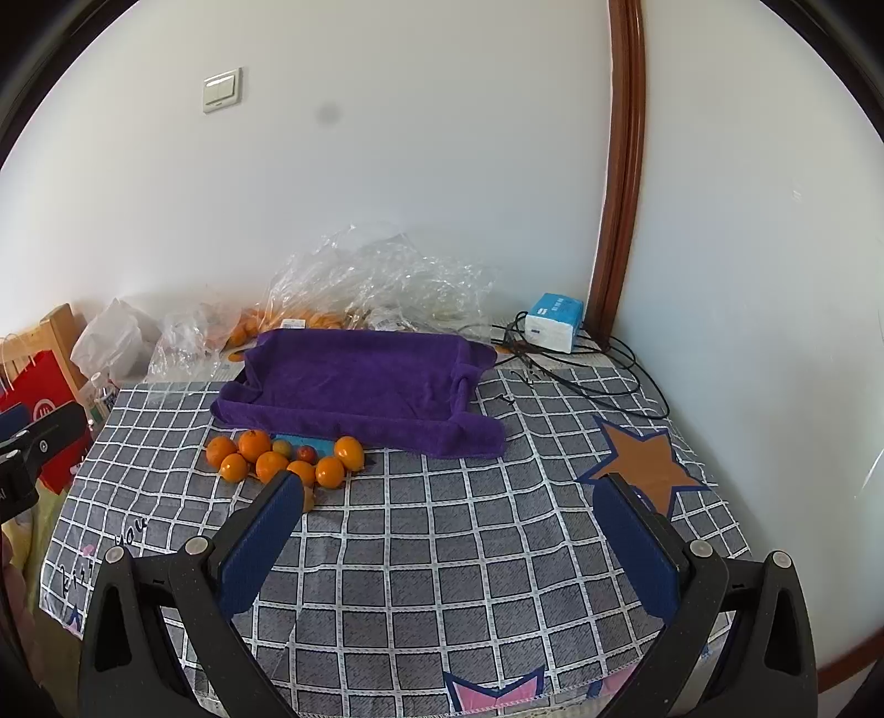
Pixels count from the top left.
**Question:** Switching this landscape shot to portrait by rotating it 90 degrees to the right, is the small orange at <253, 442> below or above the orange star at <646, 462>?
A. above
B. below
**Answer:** A

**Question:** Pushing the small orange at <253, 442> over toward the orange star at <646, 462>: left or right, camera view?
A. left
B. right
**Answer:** B

